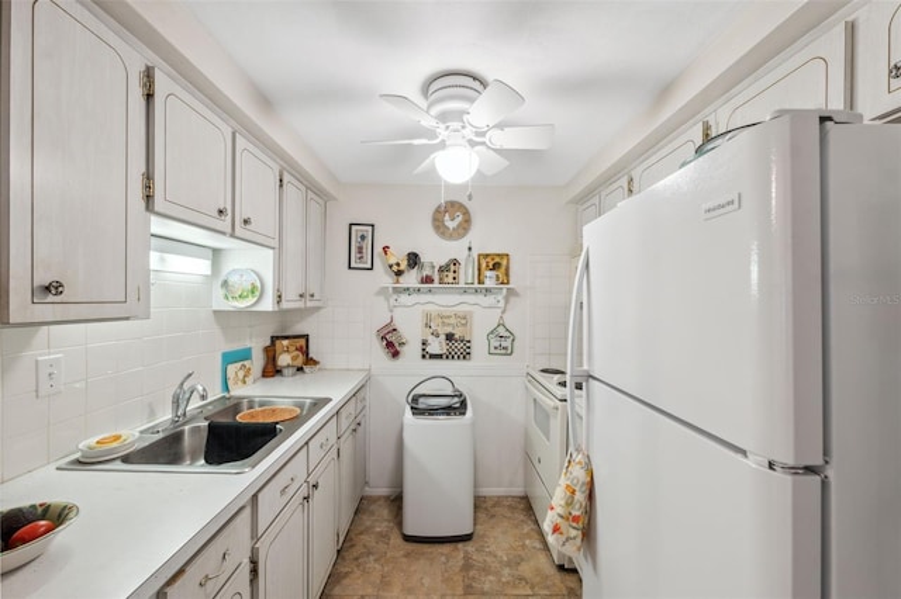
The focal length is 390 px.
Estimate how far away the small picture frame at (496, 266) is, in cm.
295.7
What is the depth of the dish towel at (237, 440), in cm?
155.3
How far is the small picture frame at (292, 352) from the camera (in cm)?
272.1
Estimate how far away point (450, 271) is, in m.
2.926
